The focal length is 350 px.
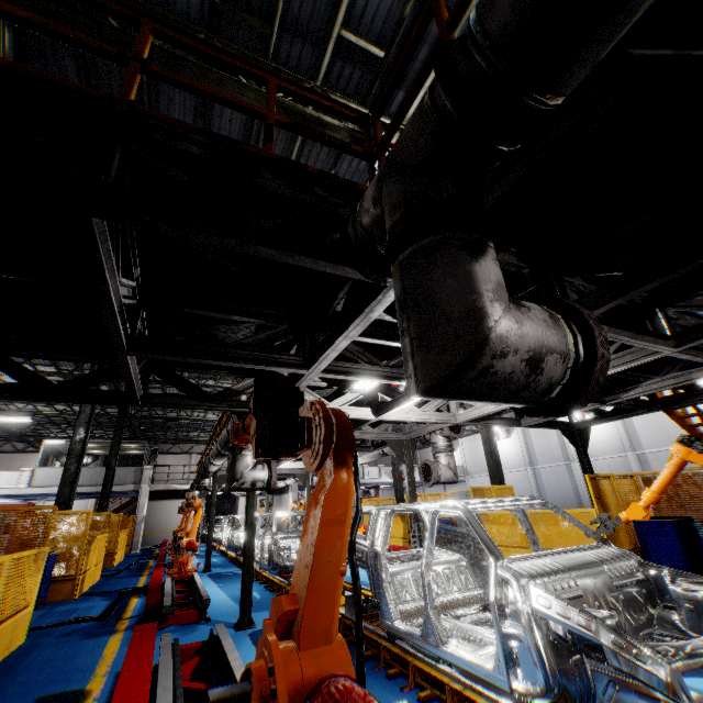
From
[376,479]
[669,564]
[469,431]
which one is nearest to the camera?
[669,564]

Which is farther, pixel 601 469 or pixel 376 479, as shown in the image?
pixel 376 479

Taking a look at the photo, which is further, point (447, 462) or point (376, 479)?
point (376, 479)

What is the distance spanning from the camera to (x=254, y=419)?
6.98 ft

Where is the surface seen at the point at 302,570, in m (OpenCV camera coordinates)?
(-0.25, 1.10, 1.77)

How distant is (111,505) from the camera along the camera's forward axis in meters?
32.7

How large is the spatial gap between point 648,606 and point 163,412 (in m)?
28.7

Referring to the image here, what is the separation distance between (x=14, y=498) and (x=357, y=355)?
3184 centimetres

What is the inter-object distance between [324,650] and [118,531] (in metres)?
20.0

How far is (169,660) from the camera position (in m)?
3.99

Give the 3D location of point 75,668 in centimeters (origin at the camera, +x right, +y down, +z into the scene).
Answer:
(-391, 449, 498)

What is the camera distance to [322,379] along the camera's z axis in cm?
667

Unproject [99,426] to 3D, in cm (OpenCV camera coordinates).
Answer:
(-2034, 607, 2836)

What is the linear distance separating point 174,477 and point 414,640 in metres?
38.3

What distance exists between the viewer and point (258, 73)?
3.16 m

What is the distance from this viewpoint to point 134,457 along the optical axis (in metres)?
34.9

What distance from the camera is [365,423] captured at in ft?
23.5

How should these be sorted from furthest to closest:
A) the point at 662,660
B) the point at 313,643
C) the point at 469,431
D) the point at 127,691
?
the point at 469,431 → the point at 127,691 → the point at 662,660 → the point at 313,643

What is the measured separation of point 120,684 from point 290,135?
873cm

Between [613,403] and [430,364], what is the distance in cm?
734

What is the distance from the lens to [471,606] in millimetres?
4887

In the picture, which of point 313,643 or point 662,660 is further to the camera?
point 662,660

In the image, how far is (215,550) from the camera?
2081 centimetres
